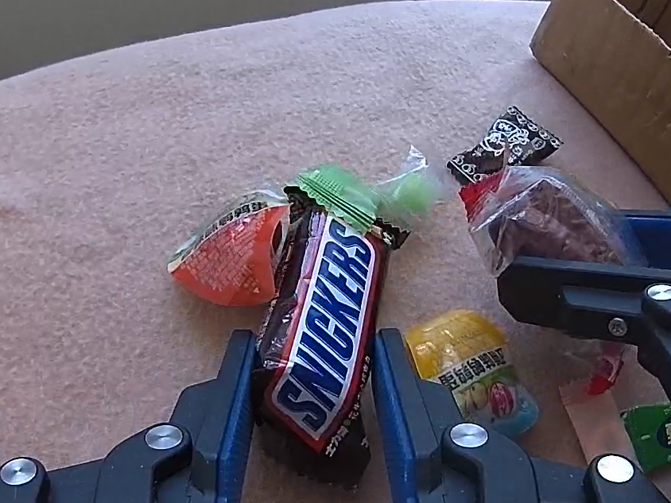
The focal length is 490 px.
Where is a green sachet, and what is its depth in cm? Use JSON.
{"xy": [337, 199], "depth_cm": 13.3}
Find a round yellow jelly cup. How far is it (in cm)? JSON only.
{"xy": [472, 369], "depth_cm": 12.0}
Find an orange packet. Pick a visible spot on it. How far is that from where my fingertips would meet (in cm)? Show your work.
Where the fingertips would meet: pixel (314, 344), depth ≈ 13.1 cm
Orange packet: pixel (230, 258), depth ≈ 12.9 cm
Ahead = object depth − fingertip depth = 12.9 − 13.1 = -0.2 cm
Right of the fingertips ≈ -2.3 cm
Down from the fingertips ≈ -2.4 cm
Total distance = √(ahead² + right² + down²) = √((-0.2)² + (-2.3)² + (-2.4)²) = 3.3 cm
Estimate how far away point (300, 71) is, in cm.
20.5
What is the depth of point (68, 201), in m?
0.15
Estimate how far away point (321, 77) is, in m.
0.20
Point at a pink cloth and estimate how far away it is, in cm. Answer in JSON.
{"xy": [7, 183], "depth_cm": 14.9}
